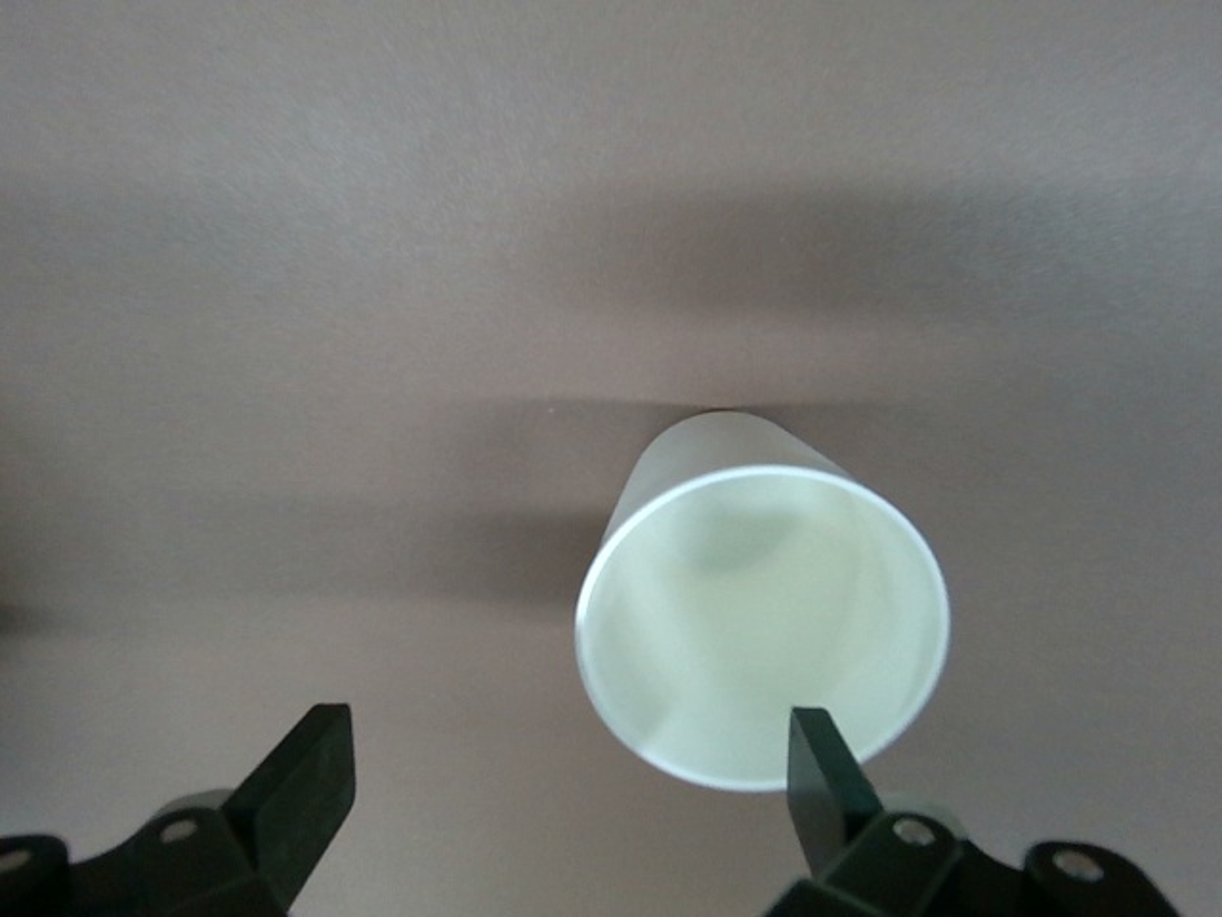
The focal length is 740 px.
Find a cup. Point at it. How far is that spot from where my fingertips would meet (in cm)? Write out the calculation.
Where the fingertips would meet: pixel (570, 746), depth ≈ 16.4 cm
Cup: pixel (757, 587), depth ≈ 22.6 cm
Ahead = object depth - fingertip depth = 22.6 - 16.4 = 6.2 cm
Right of the fingertips ≈ 5.3 cm
Down from the fingertips ≈ -2.6 cm
Distance = √(ahead² + right² + down²) = √(6.2² + 5.3² + (-2.6)²) = 8.6 cm
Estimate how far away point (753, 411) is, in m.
0.218
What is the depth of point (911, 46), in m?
0.186
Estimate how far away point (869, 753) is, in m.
0.154
